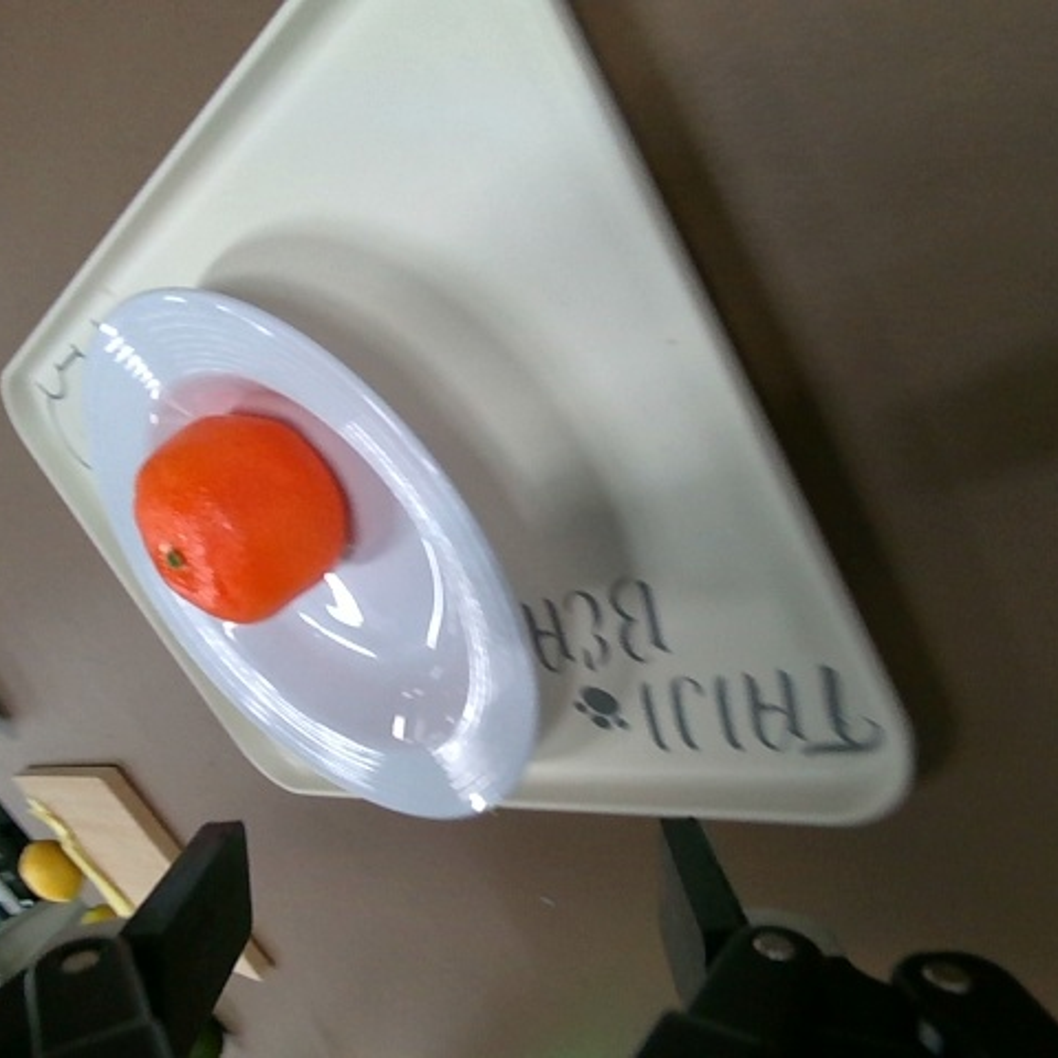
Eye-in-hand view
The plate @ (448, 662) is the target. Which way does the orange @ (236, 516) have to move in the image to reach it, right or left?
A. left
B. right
B
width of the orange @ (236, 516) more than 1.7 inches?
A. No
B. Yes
B
